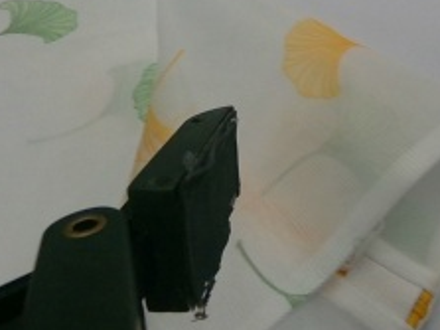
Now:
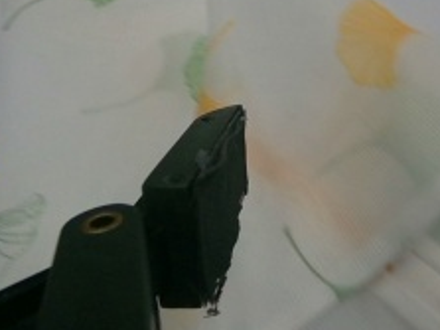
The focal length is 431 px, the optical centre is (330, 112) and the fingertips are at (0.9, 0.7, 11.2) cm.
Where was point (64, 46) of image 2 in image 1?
[11, 82]
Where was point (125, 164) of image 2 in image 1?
[70, 190]
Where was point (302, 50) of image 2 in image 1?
[251, 70]
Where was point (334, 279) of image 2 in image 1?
[287, 288]
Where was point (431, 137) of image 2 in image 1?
[378, 141]
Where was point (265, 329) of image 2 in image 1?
out of view
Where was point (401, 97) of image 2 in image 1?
[347, 106]
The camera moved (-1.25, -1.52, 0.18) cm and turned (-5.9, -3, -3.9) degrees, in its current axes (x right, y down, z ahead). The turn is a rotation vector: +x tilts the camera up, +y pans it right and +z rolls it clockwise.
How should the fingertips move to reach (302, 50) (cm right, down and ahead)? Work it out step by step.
Match in image 1: (251, 70)
Lens distortion: small
Without the rotation = (251, 70) rotated by (5.9, 3, 3.9) degrees = (278, 21)
Disparity in y = 21 - 50 = -29 px
Pixels from centre = 21 - 112 = -91 px
Depth = (focal length * move down - pixels from centre * move ahead) / disparity = (431 * (-1.52) - (-91) * 0.18) / (-29) = (-655.12 - (-16.38)) / (-29) = -638.74 / (-29) = 22.0 cm
Right of the camera = (x - centre x) * depth / focal length = (302 - 330) * 22.0 / 431 = -1.4 cm
Down from the camera = (y - centre y) * depth / focal length = (50 - 112) * 22.0 / 431 = -3.2 cm
Offset = (right, down, depth) - fingertips = (-1.4, -3.2, 22.0) - (0.9, 0.7, 11.2) = (-2.3, -3.9, 10.8) cm
Between the fingers? no
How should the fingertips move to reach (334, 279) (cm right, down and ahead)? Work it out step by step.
Match in image 1: (287, 288)
Lens distortion: small
Without the rotation = (287, 288) rotated by (5.9, 3, 3.9) degrees = (301, 235)
Disparity in y = 235 - 279 = -44 px
Pixels from centre = 235 - 112 = 123 px
Depth = (focal length * move down - pixels from centre * move ahead) / disparity = (431 * (-1.52) - 123 * 0.18) / (-44) = (-655.12 - 22.14) / (-44) = -677.26 / (-44) = 15.4 cm
Right of the camera = (x - centre x) * depth / focal length = (334 - 330) * 15.4 / 431 = 0.1 cm
Down from the camera = (y - centre y) * depth / focal length = (279 - 112) * 15.4 / 431 = 6.0 cm
Offset = (right, down, depth) - fingertips = (0.1, 6.0, 15.4) - (0.9, 0.7, 11.2) = (-0.8, 5.3, 4.2) cm
Between the fingers? no
